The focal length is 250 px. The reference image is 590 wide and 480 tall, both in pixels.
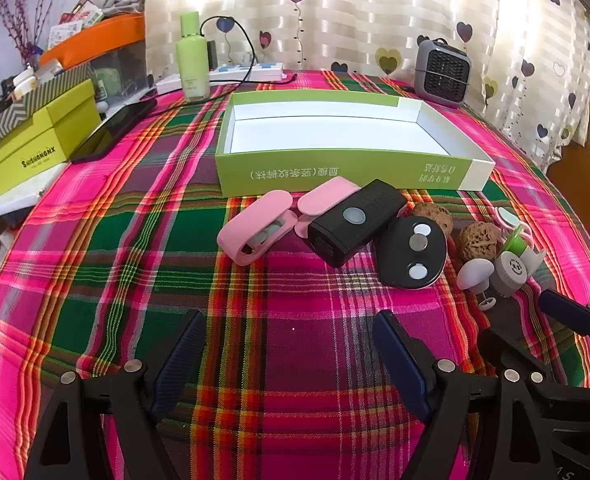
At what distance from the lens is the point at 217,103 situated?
1.042 ft

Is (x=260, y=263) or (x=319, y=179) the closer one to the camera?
(x=260, y=263)

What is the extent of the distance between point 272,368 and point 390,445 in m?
0.066

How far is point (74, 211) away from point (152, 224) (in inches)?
4.25

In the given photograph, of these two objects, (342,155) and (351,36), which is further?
(351,36)

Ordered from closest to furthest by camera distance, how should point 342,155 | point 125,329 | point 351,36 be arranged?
point 125,329 < point 342,155 < point 351,36

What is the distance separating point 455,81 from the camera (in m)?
0.347

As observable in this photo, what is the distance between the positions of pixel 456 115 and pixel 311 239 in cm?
43.8

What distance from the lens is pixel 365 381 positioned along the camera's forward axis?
9.9 centimetres

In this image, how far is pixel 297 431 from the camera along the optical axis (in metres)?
0.083

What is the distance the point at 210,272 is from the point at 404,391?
0.370ft

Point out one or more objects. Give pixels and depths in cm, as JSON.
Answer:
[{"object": "green bottle", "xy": [192, 55], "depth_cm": 27.9}, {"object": "grey heater", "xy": [444, 72], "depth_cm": 34.2}, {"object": "pink clip", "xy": [255, 228], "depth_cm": 12.9}, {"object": "power strip", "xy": [270, 74], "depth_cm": 39.3}, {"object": "dark tablet", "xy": [113, 130], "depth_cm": 26.3}, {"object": "empty green-and-white box", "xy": [340, 170], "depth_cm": 16.7}]

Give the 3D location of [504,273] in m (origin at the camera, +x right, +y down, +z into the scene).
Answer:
(0.131, 0.019, 0.117)

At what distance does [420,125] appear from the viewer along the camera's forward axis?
279 millimetres

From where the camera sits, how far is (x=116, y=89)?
382 millimetres

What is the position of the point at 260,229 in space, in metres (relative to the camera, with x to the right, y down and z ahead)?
(-0.018, -0.005, 0.129)

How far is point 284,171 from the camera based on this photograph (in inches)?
6.39

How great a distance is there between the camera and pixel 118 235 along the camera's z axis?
151mm
